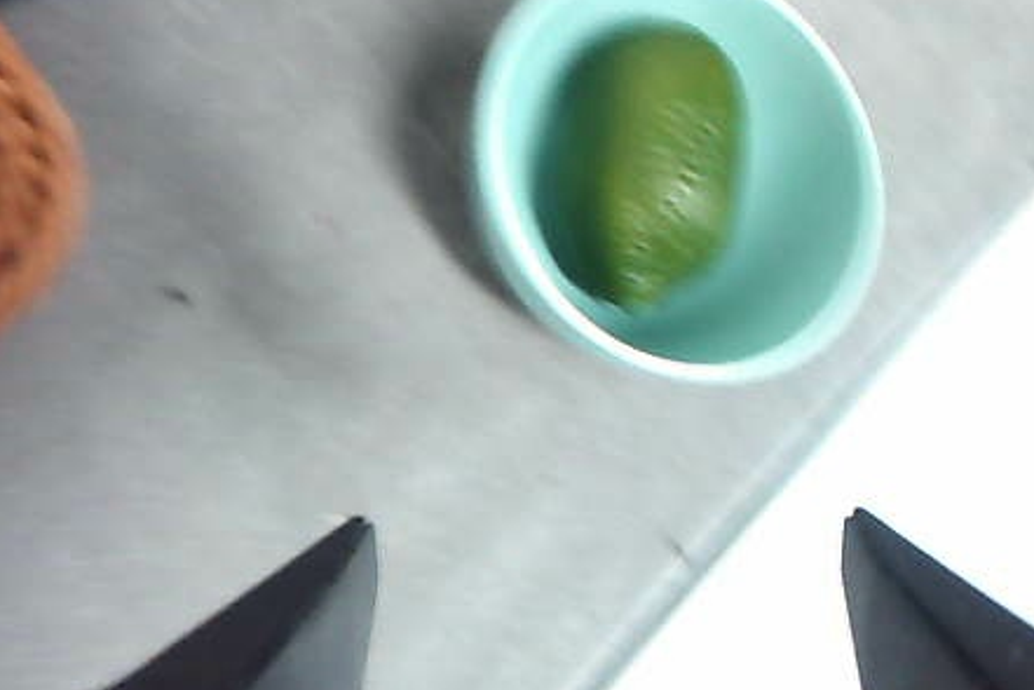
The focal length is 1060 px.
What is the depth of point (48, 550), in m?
0.252
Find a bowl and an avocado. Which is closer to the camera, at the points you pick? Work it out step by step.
Bowl: pixel (819, 193), depth: about 32.3 cm
Avocado: pixel (655, 160), depth: about 29.2 cm
Depths: 29.2 < 32.3
Closer to the camera: avocado
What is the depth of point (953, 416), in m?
0.377
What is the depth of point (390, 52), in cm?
31.5
